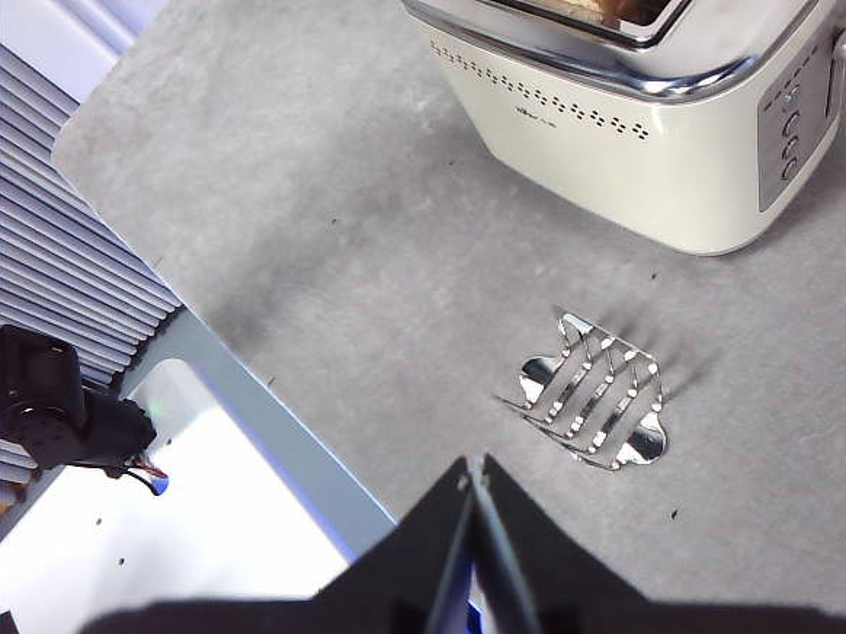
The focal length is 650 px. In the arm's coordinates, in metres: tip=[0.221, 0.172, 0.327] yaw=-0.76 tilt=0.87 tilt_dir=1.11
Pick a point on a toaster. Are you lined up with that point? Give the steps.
Toaster: at (678, 117)
Where the gripper would land if it went straight down: (645, 616)
Error right in the image: about 0.053 m
Error up in the image: about 0.208 m
Image right, in the arm's axes = (cos(yaw), sin(yaw)) = (cos(-0.76), sin(-0.76)) = (0.725, -0.689)
Image up, in the arm's axes = (-sin(yaw), cos(yaw)) = (0.689, 0.725)
Move = error right * image right + error up * image up = 0.053 * (0.725, -0.689) + 0.208 * (0.689, 0.725) = (0.182, 0.114) m
Goal = tip + move = (0.221, 0.172) + (0.182, 0.114) = (0.403, 0.286) m
Length of the move = sqrt(0.182^2 + 0.114^2) = 0.215 m
Lined up (within 0.02 m)? 0.215 >= 0.02, so no
